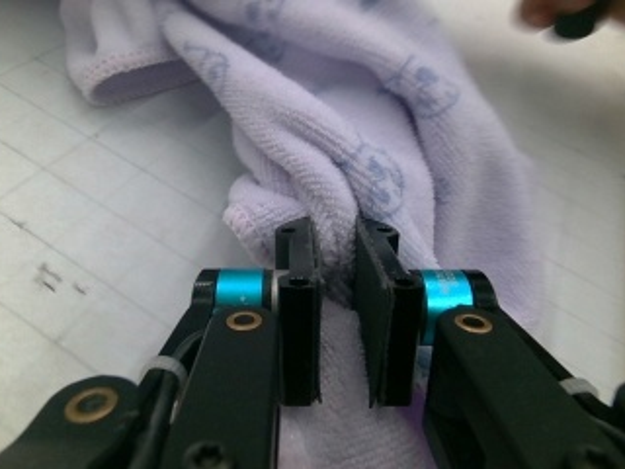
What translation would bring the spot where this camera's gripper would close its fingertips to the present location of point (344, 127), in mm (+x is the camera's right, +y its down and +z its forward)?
(4, -35, 2)

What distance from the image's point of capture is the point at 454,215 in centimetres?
13.4

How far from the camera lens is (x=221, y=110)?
168mm

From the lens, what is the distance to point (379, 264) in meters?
0.085

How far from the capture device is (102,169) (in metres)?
0.138

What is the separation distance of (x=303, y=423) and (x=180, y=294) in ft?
0.175

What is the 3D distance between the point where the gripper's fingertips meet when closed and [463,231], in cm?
4.8

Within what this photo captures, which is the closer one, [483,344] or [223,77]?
[483,344]

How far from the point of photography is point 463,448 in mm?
72

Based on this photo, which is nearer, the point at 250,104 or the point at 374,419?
the point at 374,419

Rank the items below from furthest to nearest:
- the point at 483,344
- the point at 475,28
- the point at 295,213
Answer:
the point at 475,28 > the point at 295,213 > the point at 483,344

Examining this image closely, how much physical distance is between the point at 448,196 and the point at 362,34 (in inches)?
2.30

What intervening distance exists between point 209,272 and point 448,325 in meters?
0.047

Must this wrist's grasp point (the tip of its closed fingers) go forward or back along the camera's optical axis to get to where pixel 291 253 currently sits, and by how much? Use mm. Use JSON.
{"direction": "back", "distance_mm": 26}

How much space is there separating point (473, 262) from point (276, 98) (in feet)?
0.247

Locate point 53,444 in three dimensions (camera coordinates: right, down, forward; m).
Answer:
(-0.031, 0.025, 0.048)

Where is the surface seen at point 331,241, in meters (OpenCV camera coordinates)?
(0.005, 0.002, 0.107)

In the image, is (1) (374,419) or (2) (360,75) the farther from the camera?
(2) (360,75)

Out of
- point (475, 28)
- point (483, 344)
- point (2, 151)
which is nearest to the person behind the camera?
point (483, 344)

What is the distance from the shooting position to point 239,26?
0.143 metres

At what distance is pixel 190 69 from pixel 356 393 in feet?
0.465

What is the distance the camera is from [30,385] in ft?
0.317

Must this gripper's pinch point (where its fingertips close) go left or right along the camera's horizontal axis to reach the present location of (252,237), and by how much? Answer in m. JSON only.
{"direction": "left", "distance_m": 0.020}

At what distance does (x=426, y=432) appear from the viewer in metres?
0.080

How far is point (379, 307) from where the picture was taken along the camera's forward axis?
82 mm

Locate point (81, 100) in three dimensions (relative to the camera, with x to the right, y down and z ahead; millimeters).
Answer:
(-87, -50, 153)

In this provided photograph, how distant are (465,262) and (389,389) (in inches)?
2.32
